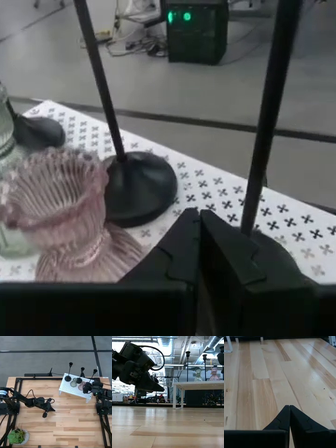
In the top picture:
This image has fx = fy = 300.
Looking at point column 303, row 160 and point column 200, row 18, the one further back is point column 200, row 18.
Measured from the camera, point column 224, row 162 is 5.6 feet away.
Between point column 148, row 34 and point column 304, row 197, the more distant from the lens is point column 148, row 34.
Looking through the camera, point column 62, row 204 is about 0.4 feet away.
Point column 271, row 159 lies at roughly 5.6 feet from the camera.
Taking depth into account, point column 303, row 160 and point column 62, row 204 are 5.8 feet apart.
